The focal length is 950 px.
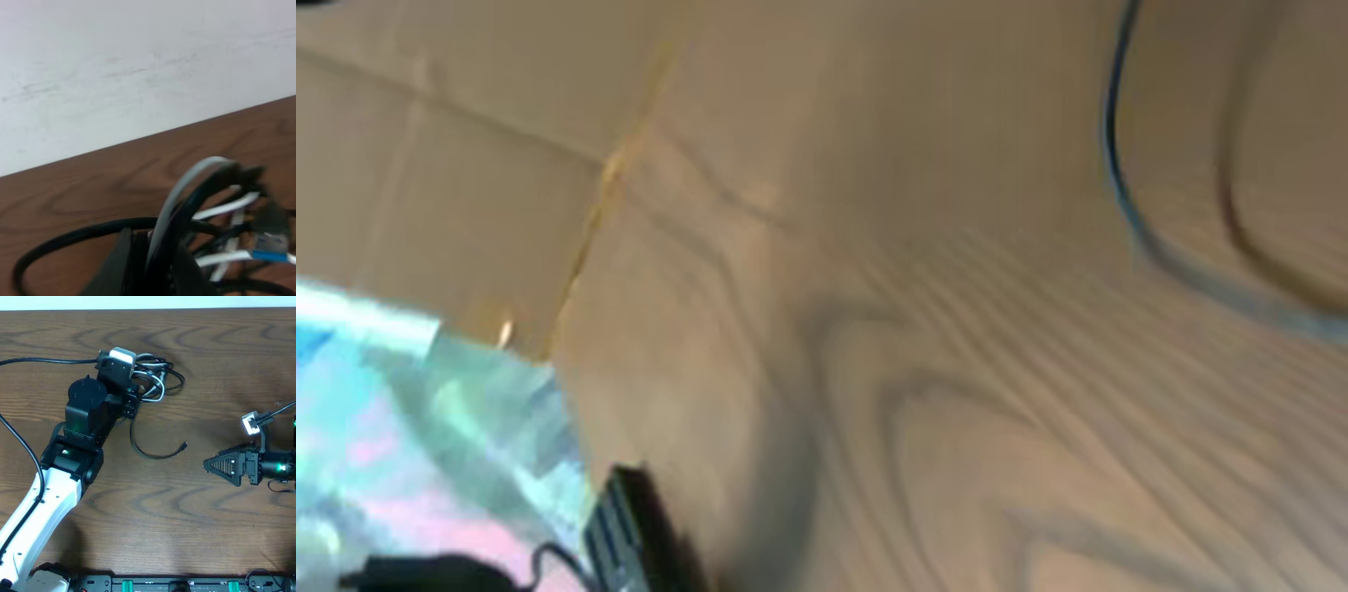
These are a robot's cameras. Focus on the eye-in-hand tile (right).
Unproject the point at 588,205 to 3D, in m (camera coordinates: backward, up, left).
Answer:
(-0.948, 0.086, 0.223)

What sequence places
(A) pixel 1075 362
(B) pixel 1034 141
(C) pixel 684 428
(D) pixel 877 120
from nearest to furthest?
(A) pixel 1075 362 → (B) pixel 1034 141 → (D) pixel 877 120 → (C) pixel 684 428

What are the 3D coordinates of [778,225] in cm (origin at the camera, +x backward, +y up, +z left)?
(-57.9, 4.1, 2.5)

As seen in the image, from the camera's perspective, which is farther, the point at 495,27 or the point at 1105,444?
the point at 495,27

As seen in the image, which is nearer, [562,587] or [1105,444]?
[1105,444]

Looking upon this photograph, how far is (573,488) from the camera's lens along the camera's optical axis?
3.437 feet

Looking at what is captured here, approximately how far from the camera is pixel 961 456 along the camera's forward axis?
1.191ft

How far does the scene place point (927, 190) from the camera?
44.5cm

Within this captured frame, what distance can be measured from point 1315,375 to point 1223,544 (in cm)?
5.3

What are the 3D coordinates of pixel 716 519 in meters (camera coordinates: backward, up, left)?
(-0.530, -0.127, 0.058)

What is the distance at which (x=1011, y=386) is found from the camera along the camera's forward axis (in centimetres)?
35.0

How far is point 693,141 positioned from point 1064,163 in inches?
17.72

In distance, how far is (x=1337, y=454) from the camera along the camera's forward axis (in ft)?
0.76

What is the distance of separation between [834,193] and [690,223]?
0.21 meters

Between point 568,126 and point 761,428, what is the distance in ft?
1.64

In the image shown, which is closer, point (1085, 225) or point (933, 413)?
point (1085, 225)

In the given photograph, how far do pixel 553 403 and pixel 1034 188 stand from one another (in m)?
0.74

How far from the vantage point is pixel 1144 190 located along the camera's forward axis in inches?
12.71

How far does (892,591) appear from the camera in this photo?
0.38m

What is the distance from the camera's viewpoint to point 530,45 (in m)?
0.88

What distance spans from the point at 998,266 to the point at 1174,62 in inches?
3.96

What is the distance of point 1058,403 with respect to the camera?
0.33 m

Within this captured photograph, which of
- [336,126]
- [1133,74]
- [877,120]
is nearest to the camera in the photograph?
[1133,74]
